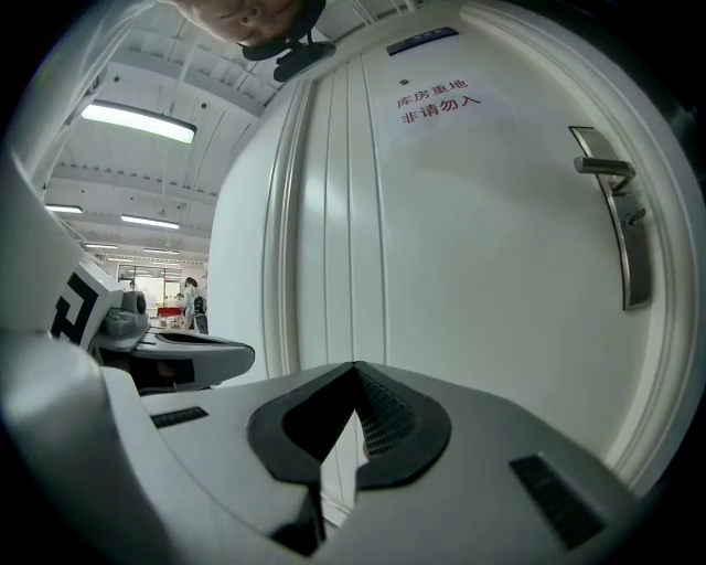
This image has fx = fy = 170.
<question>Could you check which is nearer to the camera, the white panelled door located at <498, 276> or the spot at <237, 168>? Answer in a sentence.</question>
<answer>Of the white panelled door located at <498, 276> and the spot at <237, 168>, the one in front from the camera's view is the white panelled door located at <498, 276>.</answer>
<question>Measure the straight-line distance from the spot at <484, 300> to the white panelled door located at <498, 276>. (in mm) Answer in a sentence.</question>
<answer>The distance from the spot at <484, 300> to the white panelled door located at <498, 276> is 42 millimeters.</answer>
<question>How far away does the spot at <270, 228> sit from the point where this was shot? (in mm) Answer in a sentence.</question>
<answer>The camera sees the spot at <270, 228> at a depth of 513 millimeters.</answer>
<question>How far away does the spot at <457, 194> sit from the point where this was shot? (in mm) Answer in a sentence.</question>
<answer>The camera sees the spot at <457, 194> at a depth of 244 millimeters.</answer>
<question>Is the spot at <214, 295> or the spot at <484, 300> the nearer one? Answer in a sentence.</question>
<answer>Of the two, the spot at <214, 295> and the spot at <484, 300>, the one nearest the camera is the spot at <484, 300>.</answer>
